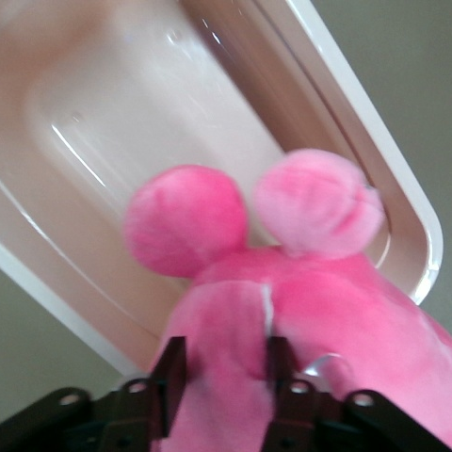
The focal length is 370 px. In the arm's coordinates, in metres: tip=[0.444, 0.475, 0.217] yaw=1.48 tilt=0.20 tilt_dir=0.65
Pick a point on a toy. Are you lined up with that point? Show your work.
Toy: pixel (313, 291)
Spot straight below the gripper: (231, 360)
Offset right in the picture ≈ 0.039 m
Offset up in the picture ≈ 0.029 m
Picture right, in the arm's axes = (cos(yaw), sin(yaw)) = (cos(1.48), sin(1.48)) = (0.091, 0.996)
Picture up, in the arm's axes = (-sin(yaw), cos(yaw)) = (-0.996, 0.091)
Move = offset right × picture right + offset up × picture up = 0.039 × (0.091, 0.996) + 0.029 × (-0.996, 0.091) = (-0.025, 0.041) m
Goal = tip + move = (0.444, 0.475) + (-0.025, 0.041) = (0.419, 0.516) m
Length of the move = √((-0.025)² + 0.041²) = 0.048 m
Lined up (within 0.02 m)? 0.048 ≥ 0.02, so no
